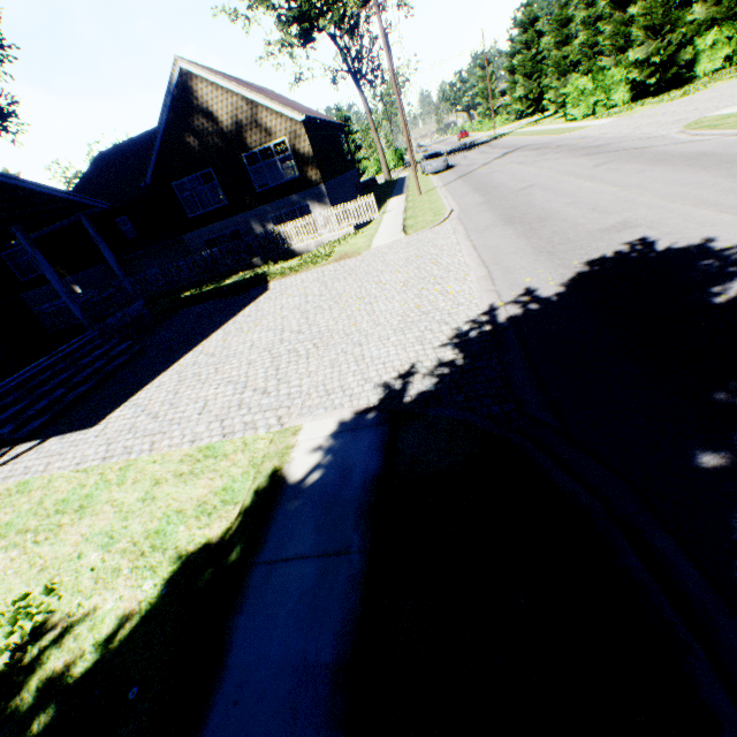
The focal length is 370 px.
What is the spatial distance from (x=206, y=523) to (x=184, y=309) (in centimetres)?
1376

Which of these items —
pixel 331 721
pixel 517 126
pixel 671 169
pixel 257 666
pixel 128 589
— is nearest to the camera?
pixel 331 721

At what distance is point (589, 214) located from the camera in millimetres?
9500

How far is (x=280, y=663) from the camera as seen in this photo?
107 inches

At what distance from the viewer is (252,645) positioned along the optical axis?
2.90 meters

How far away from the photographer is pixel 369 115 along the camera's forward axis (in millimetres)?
39344

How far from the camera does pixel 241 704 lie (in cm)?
259

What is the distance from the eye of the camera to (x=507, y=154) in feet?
88.1

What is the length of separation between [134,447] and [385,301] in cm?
589

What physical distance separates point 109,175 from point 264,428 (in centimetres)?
3526

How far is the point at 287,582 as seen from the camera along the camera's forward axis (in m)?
3.27

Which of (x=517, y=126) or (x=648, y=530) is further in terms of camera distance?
(x=517, y=126)

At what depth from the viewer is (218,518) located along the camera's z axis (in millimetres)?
4371

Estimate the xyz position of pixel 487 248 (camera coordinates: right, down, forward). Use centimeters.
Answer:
(316, -319, 977)

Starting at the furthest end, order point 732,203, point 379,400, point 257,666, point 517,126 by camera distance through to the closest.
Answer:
1. point 517,126
2. point 732,203
3. point 379,400
4. point 257,666

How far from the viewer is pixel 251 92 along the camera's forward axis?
64.0ft

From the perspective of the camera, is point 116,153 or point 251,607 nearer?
point 251,607

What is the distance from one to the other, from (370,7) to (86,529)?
944 inches

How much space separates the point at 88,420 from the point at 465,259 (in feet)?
32.2

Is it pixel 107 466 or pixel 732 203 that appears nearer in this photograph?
pixel 107 466

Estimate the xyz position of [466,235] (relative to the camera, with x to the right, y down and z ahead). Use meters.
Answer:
(3.06, -4.13, 11.45)

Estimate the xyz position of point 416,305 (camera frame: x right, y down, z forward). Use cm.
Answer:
(101, -133, 781)

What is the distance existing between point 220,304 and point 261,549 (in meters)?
12.6
